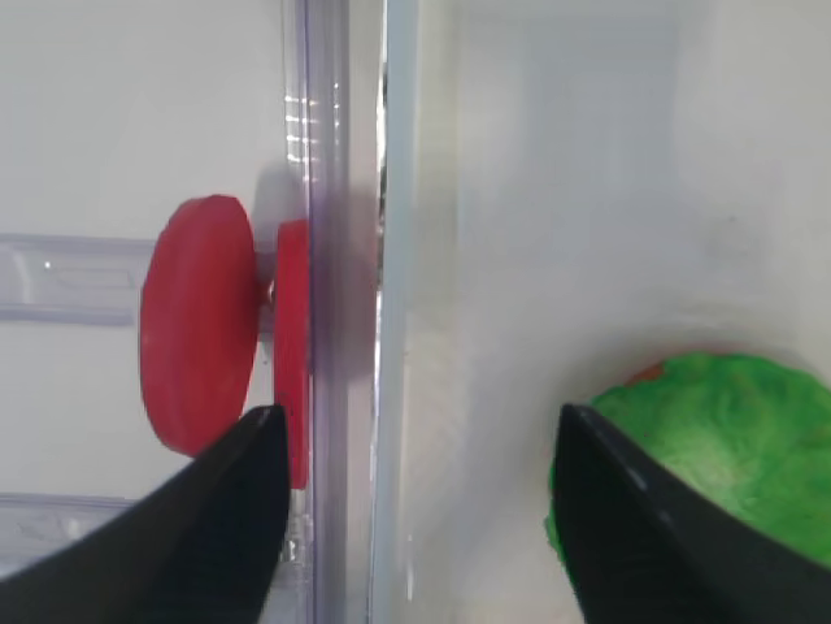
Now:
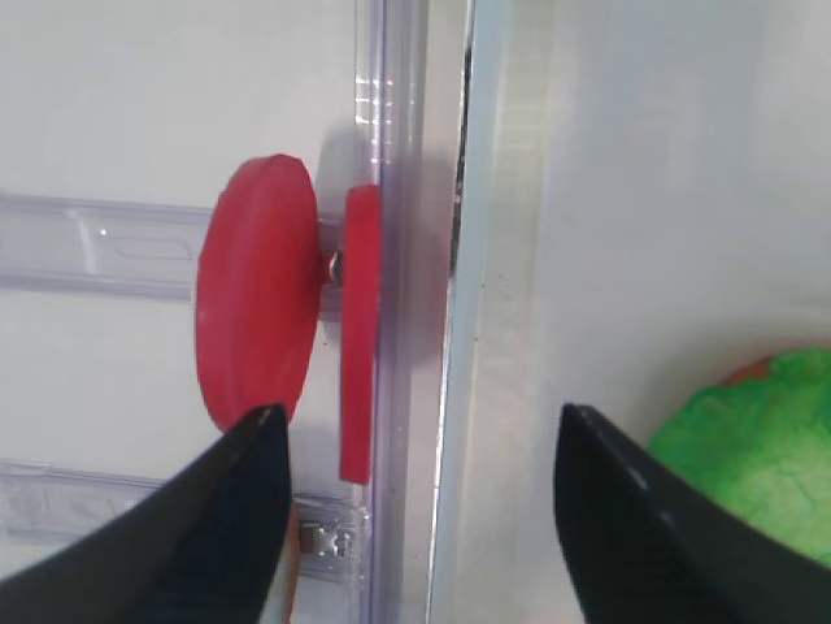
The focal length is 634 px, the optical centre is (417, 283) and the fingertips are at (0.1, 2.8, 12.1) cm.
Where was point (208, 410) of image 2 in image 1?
[153, 428]
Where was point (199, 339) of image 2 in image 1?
[143, 362]
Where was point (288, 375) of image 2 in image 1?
[230, 391]
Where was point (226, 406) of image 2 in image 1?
[171, 423]
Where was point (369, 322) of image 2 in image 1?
[301, 342]
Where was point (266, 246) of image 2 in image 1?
[205, 277]
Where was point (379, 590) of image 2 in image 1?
[323, 592]
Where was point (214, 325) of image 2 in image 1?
[158, 349]
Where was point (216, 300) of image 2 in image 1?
[159, 326]
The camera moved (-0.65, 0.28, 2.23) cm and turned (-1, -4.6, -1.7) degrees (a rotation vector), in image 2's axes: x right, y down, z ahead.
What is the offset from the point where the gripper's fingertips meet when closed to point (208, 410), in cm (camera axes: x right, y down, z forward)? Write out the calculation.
In image 1: (153, 428)
Lens distortion: small
With the camera's turn undone = (153, 428) rotated by (1, 4.6, 1.7) degrees = (208, 405)
Disparity in y = 405 - 410 = -5 px, too small to triangulate
Depth by eye ≈ 15.0 cm
Right of the camera = (x - centre x) * depth / focal length = (208 - 417) * 15.0 / 634 = -4.9 cm
Down from the camera = (y - centre y) * depth / focal length = (410 - 283) * 15.0 / 634 = 3.0 cm
Offset = (right, down, depth) - fingertips = (-4.9, 3.0, 15.0) - (0.1, 2.8, 12.1) = (-5.0, 0.2, 2.9) cm
Between the fingers? no
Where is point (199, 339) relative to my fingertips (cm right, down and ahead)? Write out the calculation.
In image 1: (143, 362)
Lens distortion: small
With the camera's turn undone = (143, 362) rotated by (1, 4.6, 1.7) degrees = (200, 341)
Disparity in y = 341 - 339 = 2 px, too small to triangulate
Depth by eye ≈ 14.0 cm
Right of the camera = (x - centre x) * depth / focal length = (199 - 417) * 14.0 / 634 = -4.8 cm
Down from the camera = (y - centre y) * depth / focal length = (339 - 283) * 14.0 / 634 = 1.2 cm
Offset = (right, down, depth) - fingertips = (-4.8, 1.2, 14.0) - (0.1, 2.8, 12.1) = (-4.9, -1.6, 1.9) cm
Between the fingers? no
